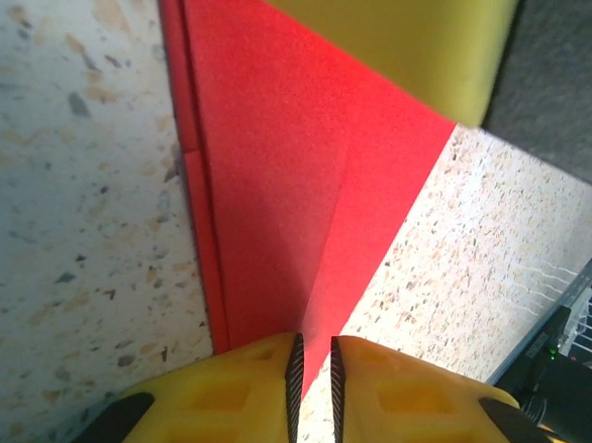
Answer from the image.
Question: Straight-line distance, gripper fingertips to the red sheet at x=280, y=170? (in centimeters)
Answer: 4.7cm.

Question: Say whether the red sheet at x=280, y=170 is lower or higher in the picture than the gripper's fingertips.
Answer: Higher.

